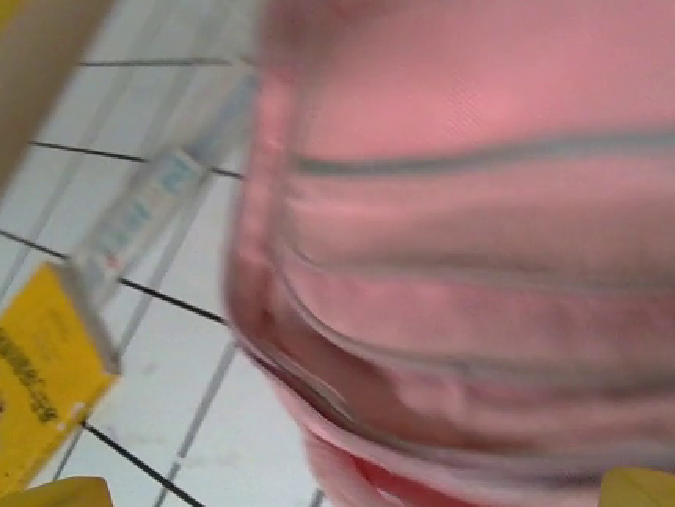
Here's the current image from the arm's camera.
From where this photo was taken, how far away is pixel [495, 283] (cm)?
About 23.1 cm.
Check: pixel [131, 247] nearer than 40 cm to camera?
No.
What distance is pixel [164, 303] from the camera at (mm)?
About 427 mm.
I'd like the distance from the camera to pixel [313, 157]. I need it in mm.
About 312 mm.
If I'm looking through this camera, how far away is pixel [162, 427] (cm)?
About 37.7 cm.
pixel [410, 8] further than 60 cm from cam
No.
